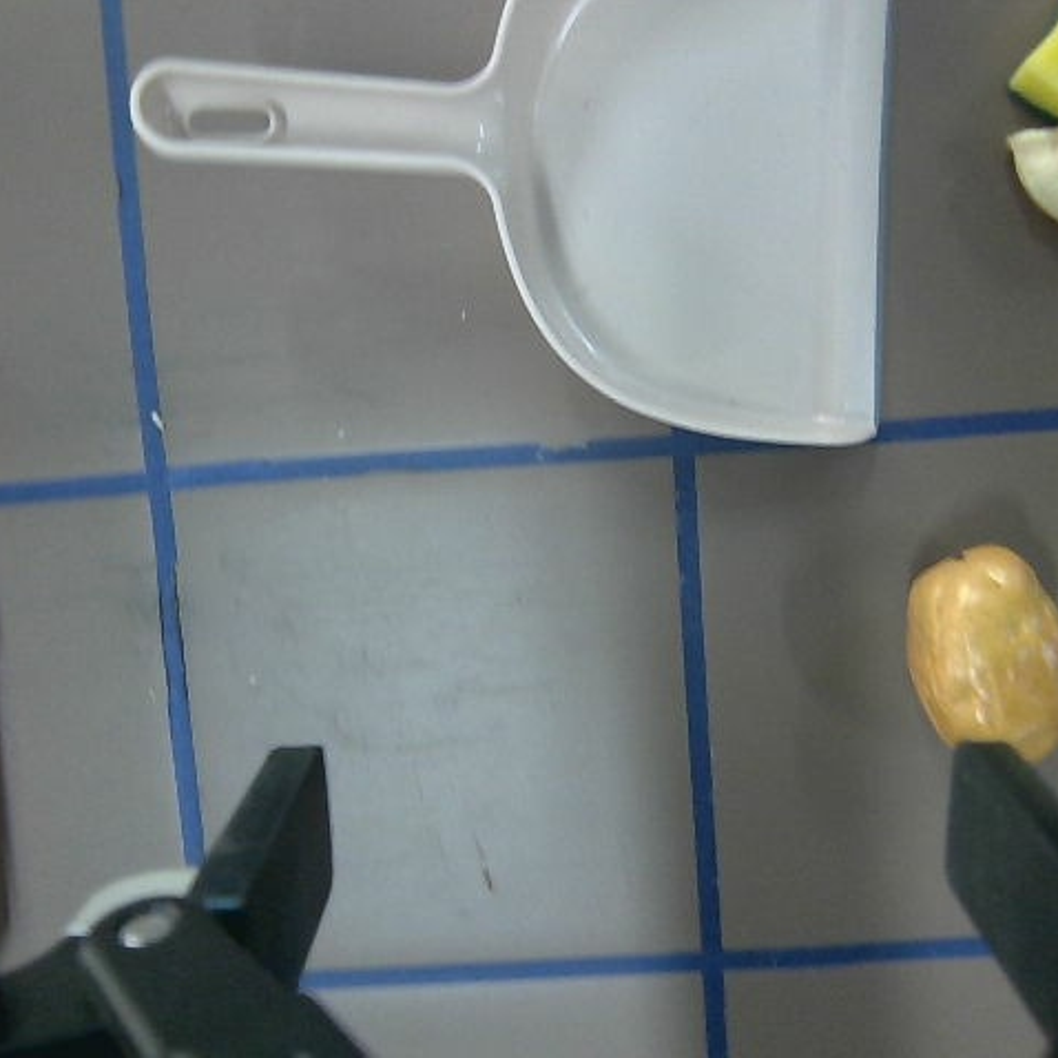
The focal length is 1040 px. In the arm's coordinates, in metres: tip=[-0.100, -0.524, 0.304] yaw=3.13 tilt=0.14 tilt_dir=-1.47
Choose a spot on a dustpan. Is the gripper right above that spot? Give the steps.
Dustpan: at (702, 218)
Going straight down, the gripper lands at: (618, 560)
Gap right in the picture ≈ 0.037 m
Gap up in the picture ≈ 0.149 m
Picture right, in the arm's axes = (cos(yaw), sin(yaw)) = (cos(3.13), sin(3.13)) = (-1.000, 0.012)
Picture up, in the arm's axes = (-sin(yaw), cos(yaw)) = (-0.012, -1.000)
Move = gap right × picture right + gap up × picture up = 0.037 × (-1.000, 0.012) + 0.149 × (-0.012, -1.000) = (-0.039, -0.149) m
Target = tip + move = (-0.100, -0.524) + (-0.039, -0.149) = (-0.139, -0.673) m
Distance to move = √((-0.039)² + (-0.149)²) = 0.154 m
Lined up (within 0.02 m)? 0.154 ≥ 0.02, so no
